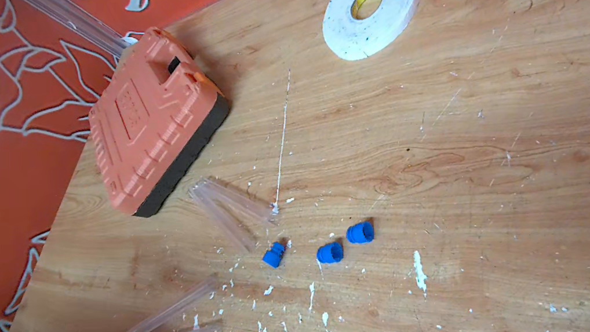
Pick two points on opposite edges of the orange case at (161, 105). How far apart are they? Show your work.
True size ≈ 19.3 cm
Opposite edges: (105, 184), (194, 61)
Size in the image = √((194 - 105)² + (184 - 61)²) = 152 px
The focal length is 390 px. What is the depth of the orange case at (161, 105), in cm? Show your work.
Depth = focal length · true size / size in the image = 390 · 19.3 / 152 = 49.5 cm
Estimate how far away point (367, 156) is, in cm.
36.8
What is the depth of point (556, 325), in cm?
23.8
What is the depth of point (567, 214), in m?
0.26
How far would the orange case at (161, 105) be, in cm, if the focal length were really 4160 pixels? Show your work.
Depth = focal length · true size / size in the image = 4160 · 19.3 / 152 = 528.2 cm
